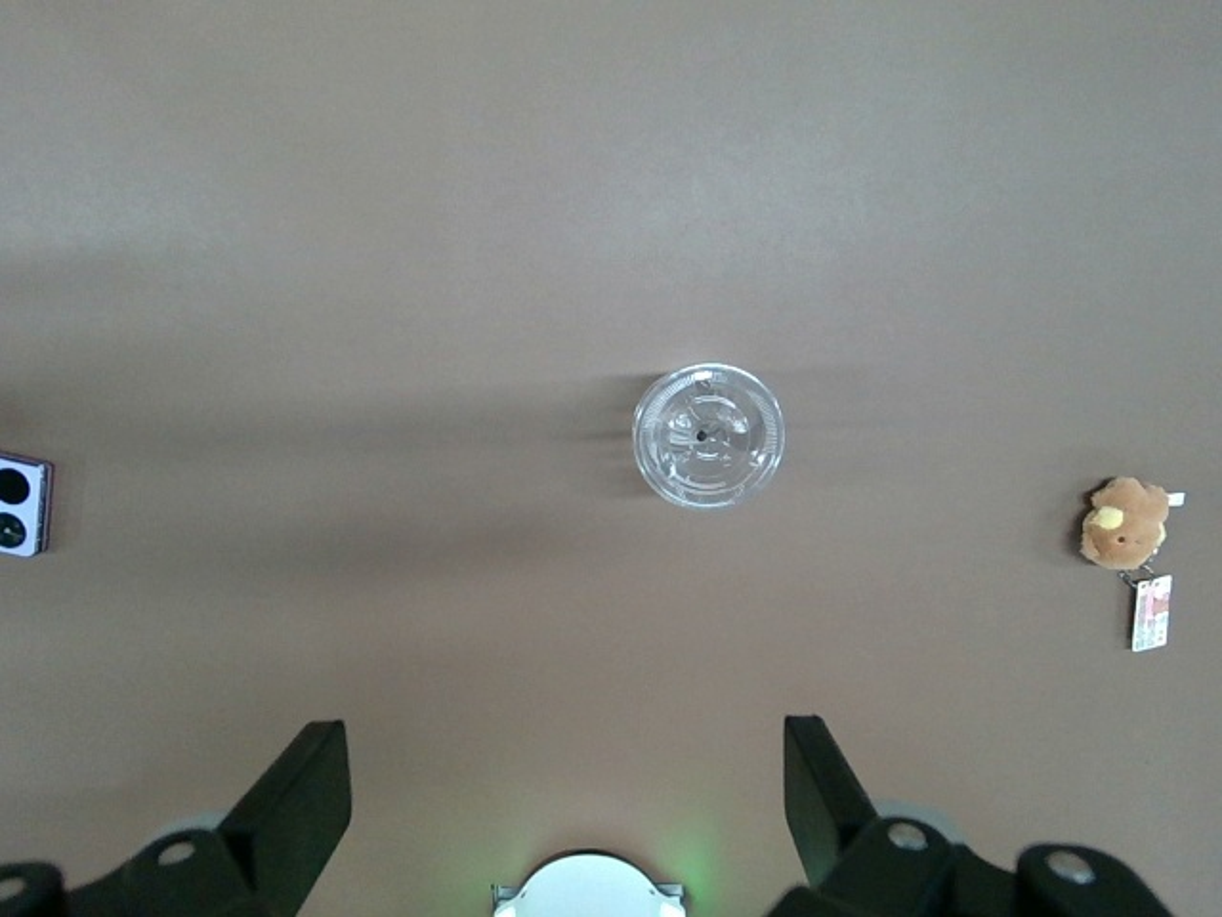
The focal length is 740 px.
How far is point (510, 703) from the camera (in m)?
0.681
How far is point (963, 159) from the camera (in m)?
0.571
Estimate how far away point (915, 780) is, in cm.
69.7
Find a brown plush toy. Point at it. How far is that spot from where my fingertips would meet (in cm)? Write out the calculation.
Where the fingertips would meet: at (567, 730), depth ≈ 16.4 cm
Brown plush toy: at (1121, 533), depth ≈ 61.0 cm
Forward = object depth − fingertip depth = 61.0 − 16.4 = 44.6 cm
Right of the fingertips ≈ 43.2 cm
Down from the fingertips ≈ 0.1 cm
Total distance = √(forward² + right² + down²) = √(44.6² + 43.2² + 0.1²) = 62.1 cm
